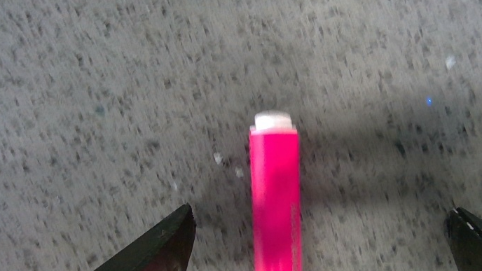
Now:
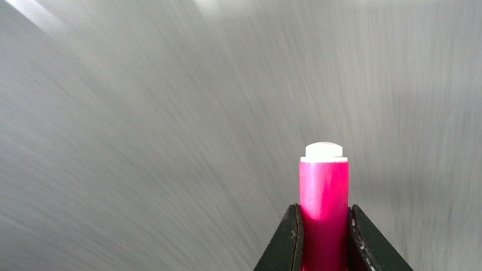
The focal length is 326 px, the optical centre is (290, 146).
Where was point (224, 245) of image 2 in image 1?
[99, 189]
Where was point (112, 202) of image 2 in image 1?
out of view
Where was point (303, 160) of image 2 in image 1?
moved
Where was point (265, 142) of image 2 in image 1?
[138, 6]
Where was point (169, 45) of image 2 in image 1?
out of view
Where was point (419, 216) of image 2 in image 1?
[404, 101]
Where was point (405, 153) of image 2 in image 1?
out of view
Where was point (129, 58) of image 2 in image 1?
out of view
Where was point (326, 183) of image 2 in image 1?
moved
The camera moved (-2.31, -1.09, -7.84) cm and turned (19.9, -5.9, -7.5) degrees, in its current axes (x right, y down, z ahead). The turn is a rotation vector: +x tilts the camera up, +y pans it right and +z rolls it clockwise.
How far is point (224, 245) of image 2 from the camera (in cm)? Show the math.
Same point in image 1: (99, 189)
Lens distortion: small
With the camera's turn undone = (99, 189) rotated by (-19.9, 5.9, 7.5) degrees = (114, 283)
Parallax in x = 114 - 224 = -110 px
Pixels from centre = 114 - 290 = -176 px
Depth = (focal length * move right - pixels from centre * move ahead) / parallax = (326 * (-2.31) - (-176) * (-7.84)) / (-110) = (-753.06 - 1379.84) / (-110) = -2132.9 / (-110) = 19.4 cm
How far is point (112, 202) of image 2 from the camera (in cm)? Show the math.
Same point in image 1: out of view, so can't triangulate
Estimated depth ~ 21.5 cm
